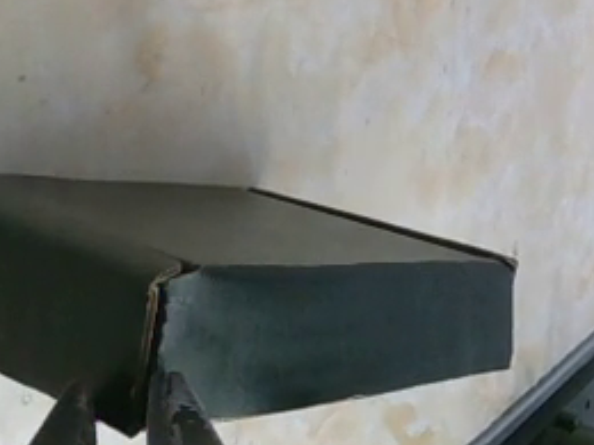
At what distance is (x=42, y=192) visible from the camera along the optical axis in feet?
0.62

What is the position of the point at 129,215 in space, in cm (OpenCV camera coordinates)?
(-3.2, -0.1, 18.2)

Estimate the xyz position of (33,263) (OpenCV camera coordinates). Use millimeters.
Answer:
(-42, 6, 153)

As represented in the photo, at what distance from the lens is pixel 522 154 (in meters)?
0.45

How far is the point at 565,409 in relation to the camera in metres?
0.54

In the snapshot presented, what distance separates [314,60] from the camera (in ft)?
1.00

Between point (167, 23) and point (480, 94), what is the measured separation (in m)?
0.19

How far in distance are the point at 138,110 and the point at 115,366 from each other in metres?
0.11

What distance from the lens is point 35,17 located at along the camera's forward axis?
0.695 ft

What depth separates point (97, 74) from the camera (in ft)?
0.76

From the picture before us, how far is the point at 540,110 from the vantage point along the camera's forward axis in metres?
0.46

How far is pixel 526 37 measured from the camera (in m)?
0.43

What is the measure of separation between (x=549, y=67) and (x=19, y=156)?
0.30 metres

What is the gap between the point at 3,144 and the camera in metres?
0.21

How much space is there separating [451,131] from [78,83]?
0.20m

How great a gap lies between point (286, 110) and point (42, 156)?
0.316 feet

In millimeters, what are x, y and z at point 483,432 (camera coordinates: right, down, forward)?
(85, 99, 482)

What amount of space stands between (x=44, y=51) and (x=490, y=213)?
10.27 inches
